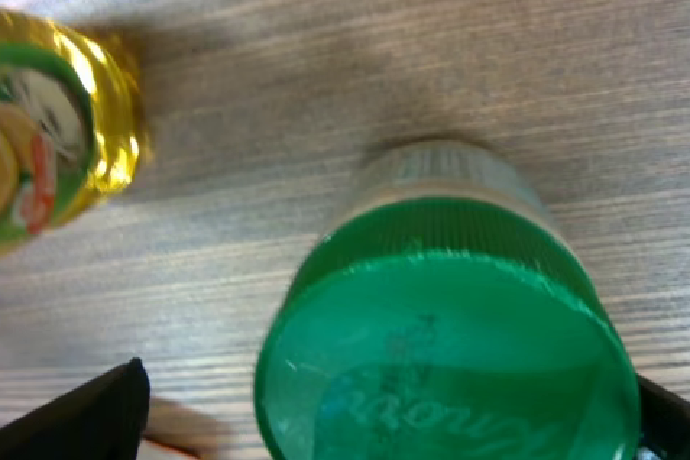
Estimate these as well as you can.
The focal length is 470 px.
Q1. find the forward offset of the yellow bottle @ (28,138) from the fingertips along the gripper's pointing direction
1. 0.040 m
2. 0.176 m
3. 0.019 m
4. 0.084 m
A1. 1.

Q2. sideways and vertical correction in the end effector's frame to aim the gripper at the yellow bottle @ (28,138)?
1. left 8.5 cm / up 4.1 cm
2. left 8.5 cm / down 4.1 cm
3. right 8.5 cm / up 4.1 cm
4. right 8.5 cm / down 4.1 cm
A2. 1.

